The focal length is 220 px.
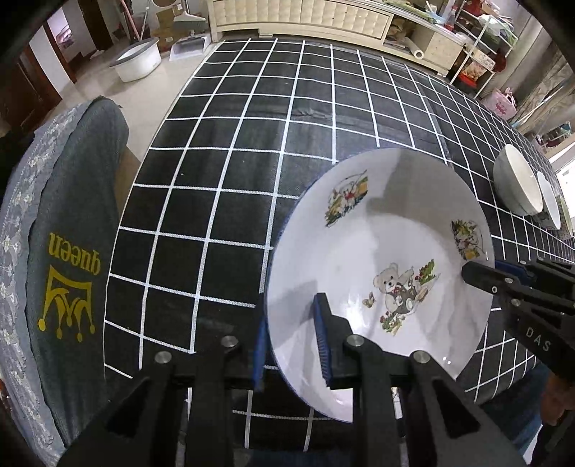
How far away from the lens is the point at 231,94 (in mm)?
223

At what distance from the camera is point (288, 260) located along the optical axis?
10.7 cm

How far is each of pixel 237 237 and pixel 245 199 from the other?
3.5cm

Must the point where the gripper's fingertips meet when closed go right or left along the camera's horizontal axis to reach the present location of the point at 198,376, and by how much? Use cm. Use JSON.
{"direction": "left", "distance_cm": 2.9}

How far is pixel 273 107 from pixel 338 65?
162mm

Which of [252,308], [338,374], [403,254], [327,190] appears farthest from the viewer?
[252,308]

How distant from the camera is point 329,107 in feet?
0.737

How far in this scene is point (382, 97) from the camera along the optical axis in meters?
0.241

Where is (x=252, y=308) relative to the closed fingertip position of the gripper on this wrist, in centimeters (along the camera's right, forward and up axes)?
(-2.9, 3.1, -1.6)

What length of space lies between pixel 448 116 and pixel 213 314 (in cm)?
42.7

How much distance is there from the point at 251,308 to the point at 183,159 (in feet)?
0.518

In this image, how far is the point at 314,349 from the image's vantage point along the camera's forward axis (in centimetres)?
11.0

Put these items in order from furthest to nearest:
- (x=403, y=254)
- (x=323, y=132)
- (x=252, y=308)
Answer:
1. (x=323, y=132)
2. (x=252, y=308)
3. (x=403, y=254)

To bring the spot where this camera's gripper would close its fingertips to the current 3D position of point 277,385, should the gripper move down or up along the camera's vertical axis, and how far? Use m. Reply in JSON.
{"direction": "down", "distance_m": 0.078}

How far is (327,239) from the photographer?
12.7 centimetres

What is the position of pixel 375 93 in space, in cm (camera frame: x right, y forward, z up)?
(12.0, 24.3, 21.0)

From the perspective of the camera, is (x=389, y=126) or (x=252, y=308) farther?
(x=389, y=126)

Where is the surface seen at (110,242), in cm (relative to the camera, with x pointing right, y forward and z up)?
(-39.2, 36.1, -0.3)

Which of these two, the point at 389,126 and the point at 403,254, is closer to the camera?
the point at 403,254

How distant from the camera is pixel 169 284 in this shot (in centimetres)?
16.1

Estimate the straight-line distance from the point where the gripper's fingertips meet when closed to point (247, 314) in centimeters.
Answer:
4.9

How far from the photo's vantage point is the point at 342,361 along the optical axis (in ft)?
0.224

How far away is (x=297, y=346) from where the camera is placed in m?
0.101

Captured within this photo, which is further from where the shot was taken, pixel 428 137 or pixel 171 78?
pixel 171 78

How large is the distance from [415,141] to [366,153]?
17.1cm

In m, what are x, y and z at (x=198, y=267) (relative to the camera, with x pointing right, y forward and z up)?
(-0.074, 0.166, -0.022)

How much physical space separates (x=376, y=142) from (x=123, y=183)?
0.522m
